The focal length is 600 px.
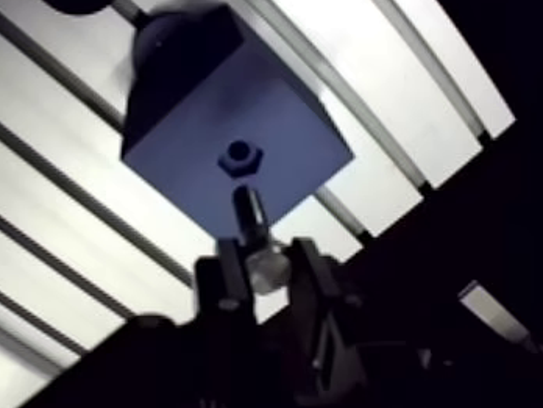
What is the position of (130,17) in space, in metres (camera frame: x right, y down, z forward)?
(-0.071, -0.097, 0.293)

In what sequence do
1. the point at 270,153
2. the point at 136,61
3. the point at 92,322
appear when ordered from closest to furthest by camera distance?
1. the point at 270,153
2. the point at 136,61
3. the point at 92,322

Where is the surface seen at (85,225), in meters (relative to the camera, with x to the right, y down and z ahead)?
(-0.111, 0.013, 0.346)

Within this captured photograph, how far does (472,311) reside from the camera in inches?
72.20

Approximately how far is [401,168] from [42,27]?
0.741 ft

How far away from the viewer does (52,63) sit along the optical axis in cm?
29.8

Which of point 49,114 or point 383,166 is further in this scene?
point 383,166

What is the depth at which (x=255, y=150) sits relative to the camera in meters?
0.267

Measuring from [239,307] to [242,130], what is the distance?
129 millimetres

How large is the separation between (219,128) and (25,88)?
12.1 centimetres

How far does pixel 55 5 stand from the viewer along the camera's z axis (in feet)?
0.869

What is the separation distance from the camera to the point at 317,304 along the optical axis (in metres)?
0.148

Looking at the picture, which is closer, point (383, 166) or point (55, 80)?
point (55, 80)

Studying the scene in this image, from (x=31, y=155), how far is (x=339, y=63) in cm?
18.0

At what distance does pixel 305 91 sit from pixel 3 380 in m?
0.299

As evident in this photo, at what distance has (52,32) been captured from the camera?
0.283 meters

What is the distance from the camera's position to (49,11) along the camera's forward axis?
0.277 m

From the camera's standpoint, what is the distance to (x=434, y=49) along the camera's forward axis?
1.058ft

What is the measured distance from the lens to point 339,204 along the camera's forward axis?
37.4 cm

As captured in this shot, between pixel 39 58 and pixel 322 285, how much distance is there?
0.220 m

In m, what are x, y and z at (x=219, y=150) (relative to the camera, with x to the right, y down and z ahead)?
(-0.022, -0.023, 0.256)

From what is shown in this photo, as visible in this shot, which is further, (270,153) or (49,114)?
(49,114)

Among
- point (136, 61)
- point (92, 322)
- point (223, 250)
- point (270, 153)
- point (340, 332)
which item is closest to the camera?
point (340, 332)
